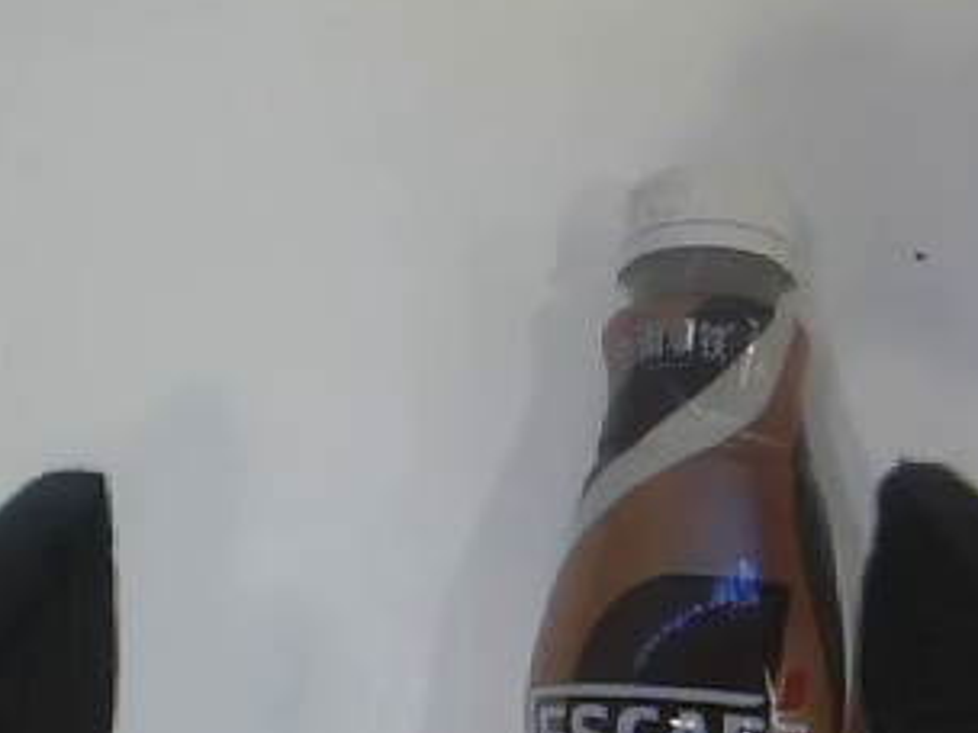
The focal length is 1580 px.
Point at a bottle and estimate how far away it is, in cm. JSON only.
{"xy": [686, 699], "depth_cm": 24.0}
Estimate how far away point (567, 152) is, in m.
0.335
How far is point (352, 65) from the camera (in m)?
0.351
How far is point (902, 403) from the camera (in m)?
0.305
